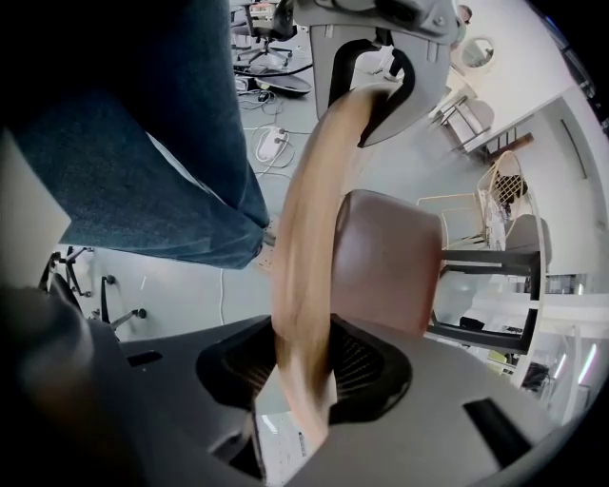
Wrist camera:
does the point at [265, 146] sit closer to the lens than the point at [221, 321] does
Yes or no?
no
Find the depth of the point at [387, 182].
34.5 inches
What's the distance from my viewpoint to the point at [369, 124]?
3.6 inches
